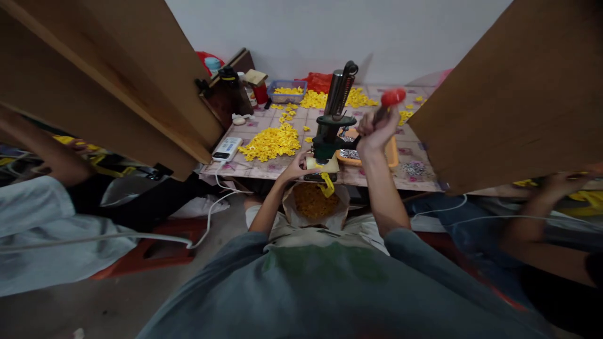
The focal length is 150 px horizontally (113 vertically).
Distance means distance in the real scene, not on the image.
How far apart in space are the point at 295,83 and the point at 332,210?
3.508 feet

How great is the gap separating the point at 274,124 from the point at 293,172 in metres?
0.41

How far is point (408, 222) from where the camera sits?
336 millimetres

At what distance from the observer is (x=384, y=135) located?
275 mm

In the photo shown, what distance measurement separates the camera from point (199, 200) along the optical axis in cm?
98.8

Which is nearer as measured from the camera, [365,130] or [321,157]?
[365,130]

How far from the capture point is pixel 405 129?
0.69 metres

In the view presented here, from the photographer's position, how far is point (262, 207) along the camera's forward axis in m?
0.44

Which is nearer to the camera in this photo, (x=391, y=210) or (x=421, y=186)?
(x=391, y=210)

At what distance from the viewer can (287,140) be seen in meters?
0.61

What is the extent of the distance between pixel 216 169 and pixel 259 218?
0.30 meters

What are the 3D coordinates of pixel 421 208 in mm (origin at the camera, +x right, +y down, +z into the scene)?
(610, 271, 732)

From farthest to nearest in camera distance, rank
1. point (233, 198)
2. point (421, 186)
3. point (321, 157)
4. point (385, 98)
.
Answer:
point (233, 198) > point (421, 186) > point (321, 157) > point (385, 98)

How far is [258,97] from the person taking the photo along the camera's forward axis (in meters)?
0.79

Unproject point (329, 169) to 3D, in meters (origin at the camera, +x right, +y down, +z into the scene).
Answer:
(0.102, 0.008, 0.486)

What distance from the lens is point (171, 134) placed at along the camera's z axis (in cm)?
42.1

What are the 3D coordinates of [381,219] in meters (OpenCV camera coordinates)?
(0.195, 0.164, 0.347)

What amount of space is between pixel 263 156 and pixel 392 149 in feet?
1.57

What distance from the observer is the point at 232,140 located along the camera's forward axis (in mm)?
614

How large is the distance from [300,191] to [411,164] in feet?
2.12

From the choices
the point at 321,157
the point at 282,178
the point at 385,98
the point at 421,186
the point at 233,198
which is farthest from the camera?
the point at 233,198

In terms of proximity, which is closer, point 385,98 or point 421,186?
point 385,98

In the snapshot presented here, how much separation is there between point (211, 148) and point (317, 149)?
48.4cm
